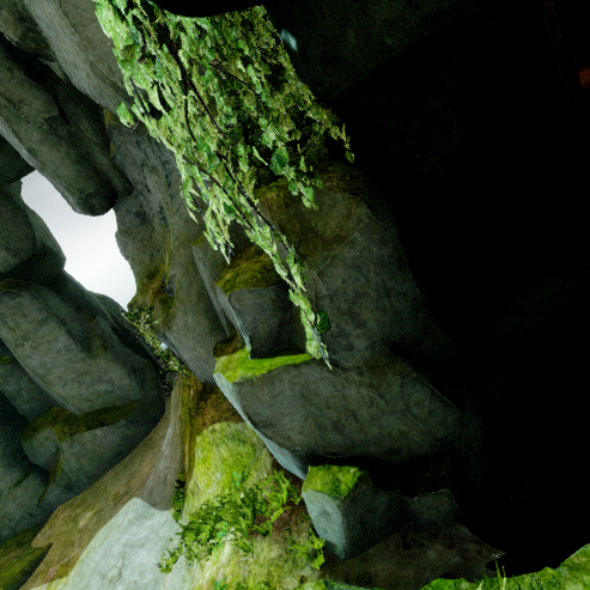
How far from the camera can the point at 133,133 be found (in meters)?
7.72

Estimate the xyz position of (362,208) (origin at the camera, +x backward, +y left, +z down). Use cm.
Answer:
(-459, -82, -104)

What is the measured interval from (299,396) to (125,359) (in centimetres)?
1118

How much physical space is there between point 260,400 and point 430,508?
107 inches

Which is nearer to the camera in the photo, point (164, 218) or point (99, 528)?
point (164, 218)

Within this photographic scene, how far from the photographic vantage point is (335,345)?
505 cm

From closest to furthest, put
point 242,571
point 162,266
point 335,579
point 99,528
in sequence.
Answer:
1. point 335,579
2. point 242,571
3. point 162,266
4. point 99,528

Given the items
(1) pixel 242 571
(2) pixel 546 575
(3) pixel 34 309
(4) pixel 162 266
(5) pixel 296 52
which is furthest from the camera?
(3) pixel 34 309

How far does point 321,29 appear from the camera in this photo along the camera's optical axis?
271cm

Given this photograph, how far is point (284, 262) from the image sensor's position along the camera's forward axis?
5.30 meters

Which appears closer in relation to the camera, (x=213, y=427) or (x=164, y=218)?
(x=213, y=427)

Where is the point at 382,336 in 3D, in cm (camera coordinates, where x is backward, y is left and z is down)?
(-511, -120, 57)

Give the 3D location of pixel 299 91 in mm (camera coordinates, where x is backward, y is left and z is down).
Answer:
(-4799, -77, -2529)

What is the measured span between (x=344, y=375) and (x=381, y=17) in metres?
4.05

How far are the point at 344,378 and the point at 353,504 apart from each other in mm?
1599

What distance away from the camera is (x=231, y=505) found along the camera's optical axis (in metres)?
6.79

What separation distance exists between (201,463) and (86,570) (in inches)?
186

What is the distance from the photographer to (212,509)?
7512 mm

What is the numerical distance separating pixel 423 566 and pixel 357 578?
867 mm

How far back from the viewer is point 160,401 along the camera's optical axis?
1453 centimetres

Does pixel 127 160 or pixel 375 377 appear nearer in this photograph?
pixel 375 377

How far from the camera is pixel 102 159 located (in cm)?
922

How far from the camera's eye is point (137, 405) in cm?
1406
